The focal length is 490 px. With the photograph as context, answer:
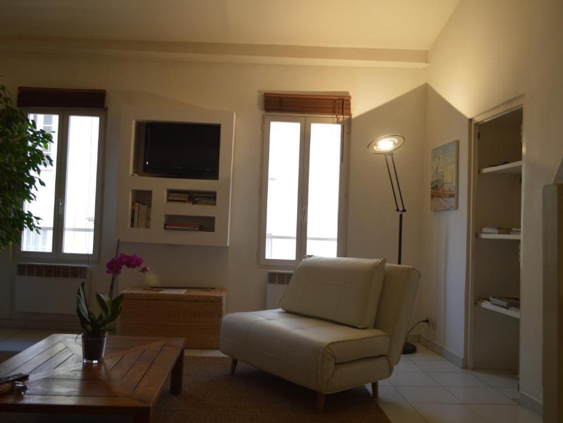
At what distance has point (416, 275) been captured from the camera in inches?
119

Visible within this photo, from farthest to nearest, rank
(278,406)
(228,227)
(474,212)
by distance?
(228,227) > (474,212) > (278,406)

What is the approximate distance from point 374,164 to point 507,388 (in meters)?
2.30

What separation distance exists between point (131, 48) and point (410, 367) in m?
3.80

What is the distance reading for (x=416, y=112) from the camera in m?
4.84

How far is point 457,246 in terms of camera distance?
13.0ft

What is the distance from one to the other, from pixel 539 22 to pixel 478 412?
231 centimetres

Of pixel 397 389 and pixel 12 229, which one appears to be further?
pixel 12 229

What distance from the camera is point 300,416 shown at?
2.61 m

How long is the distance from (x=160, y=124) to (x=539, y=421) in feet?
12.2

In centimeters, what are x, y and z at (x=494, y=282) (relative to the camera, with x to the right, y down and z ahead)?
(162, 54, 379)

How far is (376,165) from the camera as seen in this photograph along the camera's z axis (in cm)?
481

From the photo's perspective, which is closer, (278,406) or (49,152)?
(278,406)

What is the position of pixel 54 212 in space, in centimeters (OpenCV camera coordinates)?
(-219, 1, 472)

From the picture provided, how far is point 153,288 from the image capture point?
4.41 meters

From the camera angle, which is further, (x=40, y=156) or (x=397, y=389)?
(x=40, y=156)

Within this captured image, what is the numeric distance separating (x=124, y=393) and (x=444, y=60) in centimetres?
381

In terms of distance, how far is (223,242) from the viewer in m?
4.42

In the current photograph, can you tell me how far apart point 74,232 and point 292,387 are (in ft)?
9.14

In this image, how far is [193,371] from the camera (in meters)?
3.35

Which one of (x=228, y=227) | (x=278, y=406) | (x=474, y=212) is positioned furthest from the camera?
(x=228, y=227)

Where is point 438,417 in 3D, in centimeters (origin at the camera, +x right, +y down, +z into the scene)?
(86, 112, 271)

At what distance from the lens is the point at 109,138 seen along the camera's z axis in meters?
4.75
